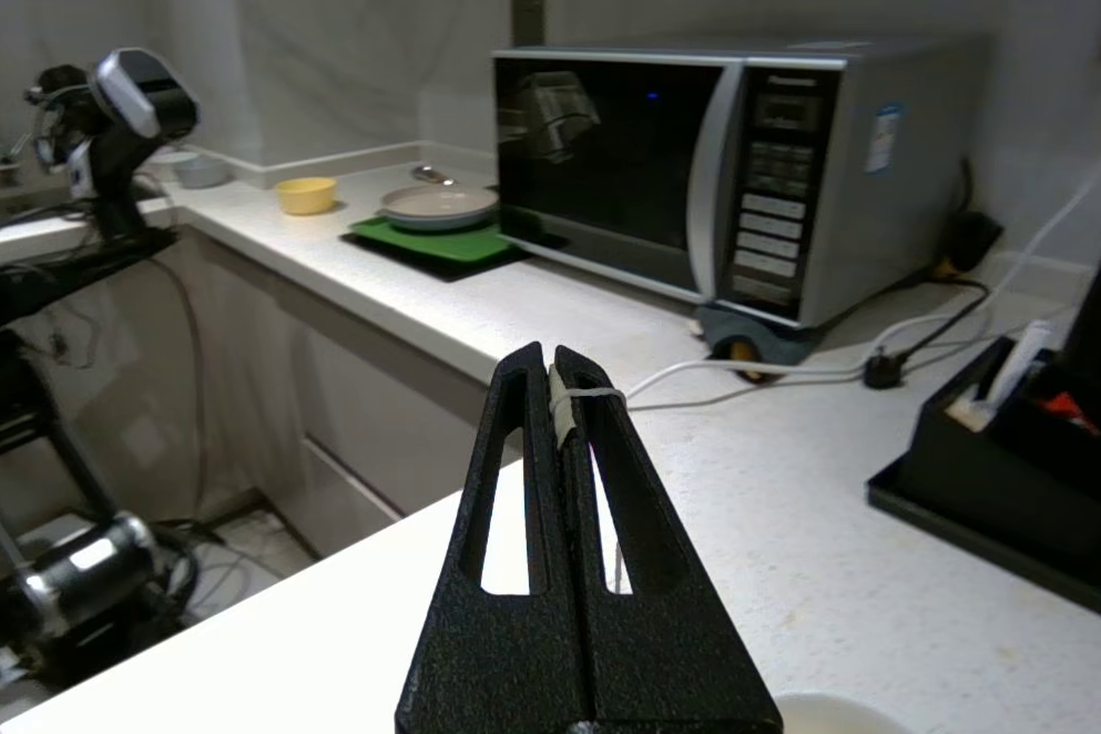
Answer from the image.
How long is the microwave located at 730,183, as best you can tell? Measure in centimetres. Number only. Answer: 56.0
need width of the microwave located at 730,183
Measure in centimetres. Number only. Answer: 27.0
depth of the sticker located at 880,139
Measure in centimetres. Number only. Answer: 69.3
